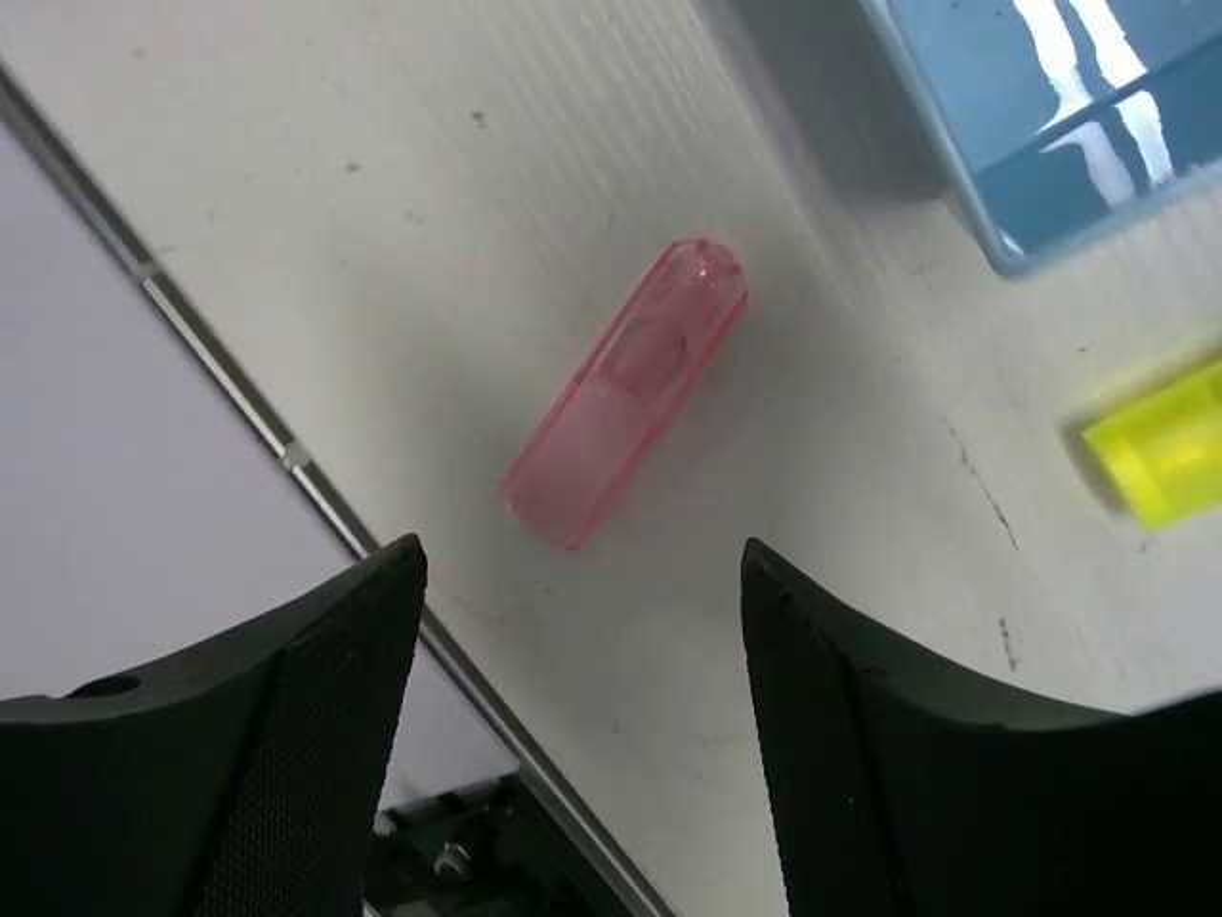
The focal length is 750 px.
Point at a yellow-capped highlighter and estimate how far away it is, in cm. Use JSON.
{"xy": [1156, 444], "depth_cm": 14.3}
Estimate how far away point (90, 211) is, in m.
0.198
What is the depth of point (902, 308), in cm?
15.7
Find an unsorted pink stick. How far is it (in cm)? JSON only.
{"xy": [627, 392], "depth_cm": 17.8}
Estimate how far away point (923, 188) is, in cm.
14.7
